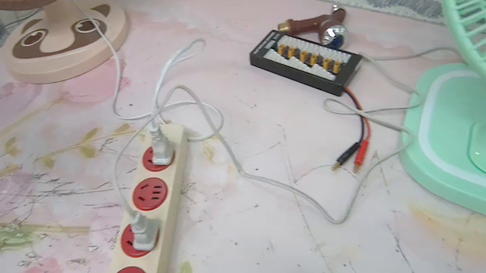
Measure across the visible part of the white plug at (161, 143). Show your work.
Real span ≈ 4.0 cm
Edge pixels: (160, 127), (164, 165)
Span in the image = √((164 - 160)² + (165 - 127)²) = 38 px
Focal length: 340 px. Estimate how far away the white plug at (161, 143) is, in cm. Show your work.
Distance = focal length × real span / span in the image = 340 × 4.0 / 38 = 35.8 cm
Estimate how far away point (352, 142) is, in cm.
40.4
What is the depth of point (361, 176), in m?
0.374
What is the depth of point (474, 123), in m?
0.371
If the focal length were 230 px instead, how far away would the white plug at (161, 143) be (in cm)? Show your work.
Distance = focal length × real span / span in the image = 230 × 4.0 / 38 = 24.2 cm
